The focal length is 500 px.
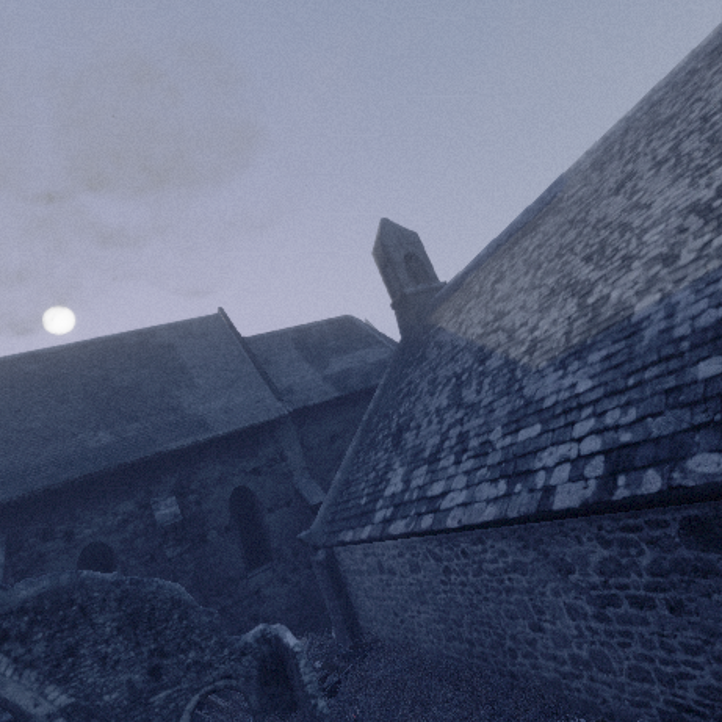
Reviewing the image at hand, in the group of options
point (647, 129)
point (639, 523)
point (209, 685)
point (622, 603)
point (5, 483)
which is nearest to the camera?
point (639, 523)

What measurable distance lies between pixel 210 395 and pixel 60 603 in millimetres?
8831

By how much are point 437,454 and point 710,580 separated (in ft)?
19.1

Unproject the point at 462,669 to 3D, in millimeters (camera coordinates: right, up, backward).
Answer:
(1901, -5674, -9691)

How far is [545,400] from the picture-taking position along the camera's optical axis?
302 inches

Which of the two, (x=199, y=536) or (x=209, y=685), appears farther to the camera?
(x=199, y=536)

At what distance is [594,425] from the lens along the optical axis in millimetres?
6324

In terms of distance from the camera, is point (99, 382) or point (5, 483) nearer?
point (5, 483)

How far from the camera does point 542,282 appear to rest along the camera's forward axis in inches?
392

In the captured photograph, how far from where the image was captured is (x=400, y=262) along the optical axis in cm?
1881

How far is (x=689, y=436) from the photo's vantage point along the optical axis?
4.90 meters

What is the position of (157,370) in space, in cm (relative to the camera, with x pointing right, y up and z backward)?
(-783, -30, -1965)

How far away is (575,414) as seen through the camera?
22.3 feet

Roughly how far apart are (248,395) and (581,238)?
13132 millimetres

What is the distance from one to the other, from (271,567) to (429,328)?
9148mm

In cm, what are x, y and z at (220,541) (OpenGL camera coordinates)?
(-438, -556, -1624)

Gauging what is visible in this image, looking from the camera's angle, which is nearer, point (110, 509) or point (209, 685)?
point (209, 685)

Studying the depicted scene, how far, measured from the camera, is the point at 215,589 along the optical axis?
15.8m

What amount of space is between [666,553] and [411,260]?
1561 centimetres

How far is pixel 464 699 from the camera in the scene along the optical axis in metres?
8.29

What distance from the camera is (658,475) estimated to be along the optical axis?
16.4ft

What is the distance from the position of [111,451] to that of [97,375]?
14.2ft

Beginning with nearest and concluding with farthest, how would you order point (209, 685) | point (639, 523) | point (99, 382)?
1. point (639, 523)
2. point (209, 685)
3. point (99, 382)
